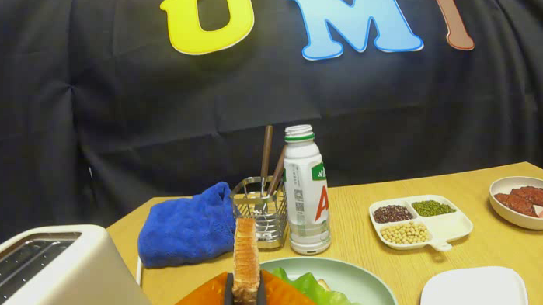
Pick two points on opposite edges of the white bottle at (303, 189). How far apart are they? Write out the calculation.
True size ≈ 5.8 cm
Edges: (285, 191), (327, 187)
Size in pixels = sqrt((327 - 285)^2 + (191 - 187)^2) = 42 px
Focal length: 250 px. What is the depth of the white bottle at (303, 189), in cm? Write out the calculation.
Depth = focal length * true size / size in pixels = 250 * 5.8 / 42 = 34.5 cm
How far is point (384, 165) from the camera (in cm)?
66.2
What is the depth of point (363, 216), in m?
0.43
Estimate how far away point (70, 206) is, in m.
0.83
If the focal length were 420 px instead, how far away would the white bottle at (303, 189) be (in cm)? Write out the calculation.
Depth = focal length * true size / size in pixels = 420 * 5.8 / 42 = 58.0 cm
